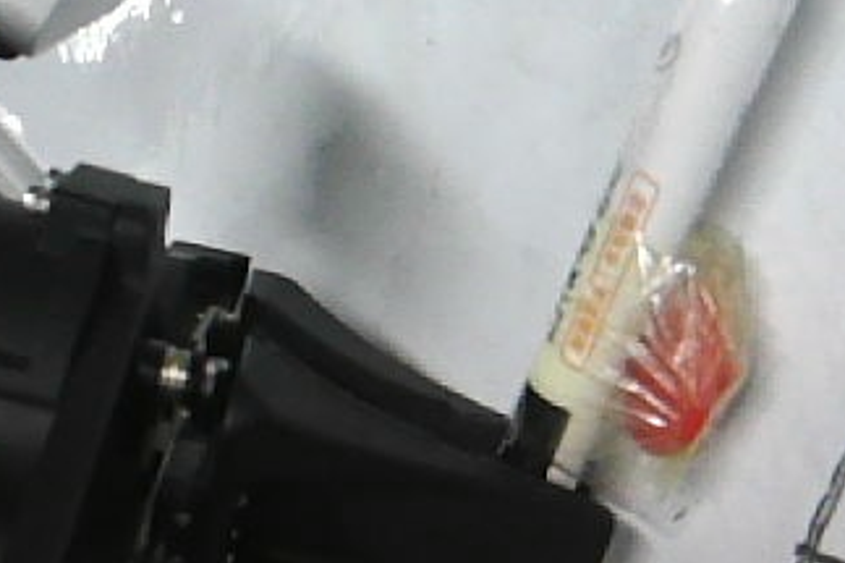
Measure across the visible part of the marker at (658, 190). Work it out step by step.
Real size ≈ 1.5 cm
Opposite edges: (614, 172), (698, 208)
Size in pixels = √((698 - 614)² + (208 - 172)²) = 91 px
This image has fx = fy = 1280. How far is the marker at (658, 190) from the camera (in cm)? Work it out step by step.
Depth = focal length × real size / size in pixels = 1280 × 1.5 / 91 = 21.1 cm
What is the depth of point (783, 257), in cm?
21.1
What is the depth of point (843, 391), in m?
0.204
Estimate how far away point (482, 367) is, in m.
0.272
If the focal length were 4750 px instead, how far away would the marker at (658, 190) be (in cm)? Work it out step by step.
Depth = focal length × real size / size in pixels = 4750 × 1.5 / 91 = 78.3 cm
